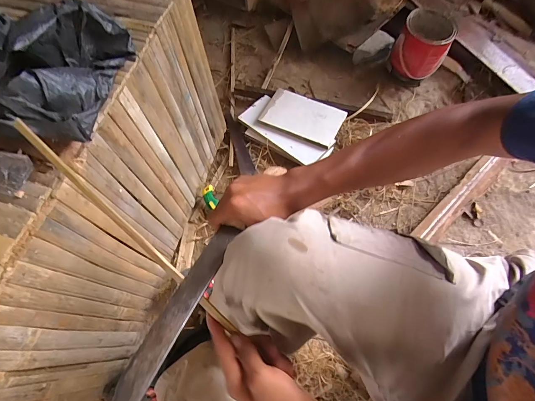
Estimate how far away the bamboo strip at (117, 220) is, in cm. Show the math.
Endpoints: (14, 120), (234, 331)
Actual span ≈ 34.1 cm
Span in the image = sqrt((234 - 14)^2 + (331 - 120)^2) = 305 px
Focal length ≈ 300 px
Depth = focal length * actual span / span in the image = 300 * 34.1 / 305 = 33.5 cm
